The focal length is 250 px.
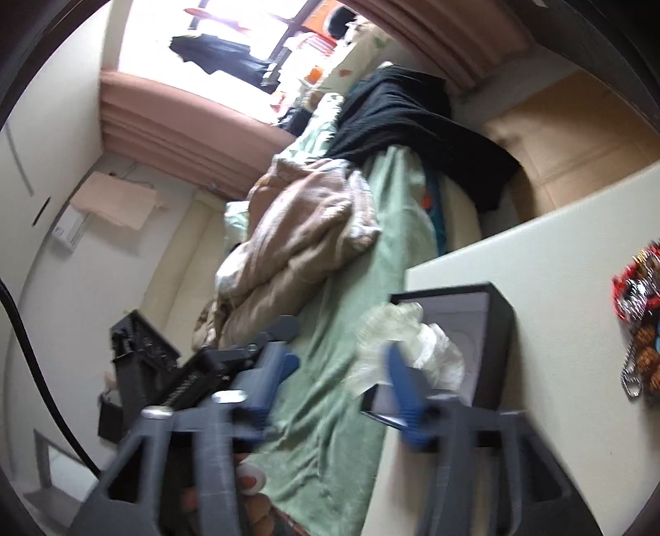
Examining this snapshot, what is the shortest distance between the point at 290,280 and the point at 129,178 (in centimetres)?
252.4

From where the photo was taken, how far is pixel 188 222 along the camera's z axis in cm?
205.9

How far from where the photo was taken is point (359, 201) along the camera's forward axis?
0.47m

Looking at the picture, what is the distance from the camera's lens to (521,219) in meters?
0.60

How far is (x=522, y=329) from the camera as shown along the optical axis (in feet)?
0.54

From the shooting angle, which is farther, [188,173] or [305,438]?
[188,173]

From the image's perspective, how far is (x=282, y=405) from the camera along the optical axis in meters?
0.43

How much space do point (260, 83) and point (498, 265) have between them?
2165 mm

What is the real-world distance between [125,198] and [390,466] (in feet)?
8.47

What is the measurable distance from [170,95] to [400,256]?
1978 mm

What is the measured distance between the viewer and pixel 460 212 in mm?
548

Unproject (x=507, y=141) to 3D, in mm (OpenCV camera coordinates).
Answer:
(674, -553, 700)

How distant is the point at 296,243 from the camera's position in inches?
18.66

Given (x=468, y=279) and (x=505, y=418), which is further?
(x=468, y=279)

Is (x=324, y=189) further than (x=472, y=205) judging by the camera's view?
No

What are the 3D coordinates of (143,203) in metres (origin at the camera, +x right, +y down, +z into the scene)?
(-1.706, -0.727, 1.729)

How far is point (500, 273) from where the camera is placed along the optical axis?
0.20m
